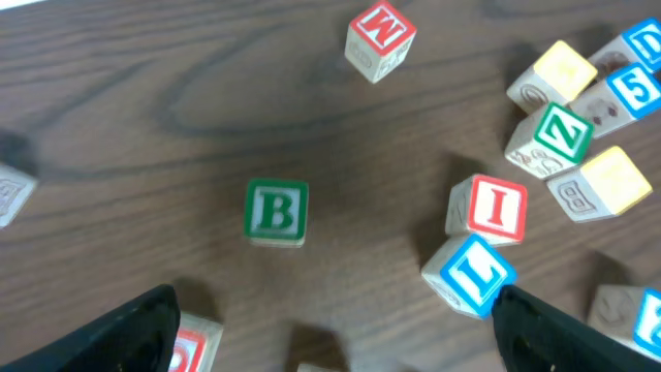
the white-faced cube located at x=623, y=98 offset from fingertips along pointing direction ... 5.1 inches
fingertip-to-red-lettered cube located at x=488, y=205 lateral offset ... 3.2 inches right
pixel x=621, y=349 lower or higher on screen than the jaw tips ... lower
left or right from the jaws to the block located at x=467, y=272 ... right
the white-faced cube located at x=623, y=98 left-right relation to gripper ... right
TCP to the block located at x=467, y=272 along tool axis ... 2.3 inches
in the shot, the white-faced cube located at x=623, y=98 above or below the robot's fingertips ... above
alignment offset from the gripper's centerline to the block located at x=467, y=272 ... 2.6 inches right; 1.5 inches down
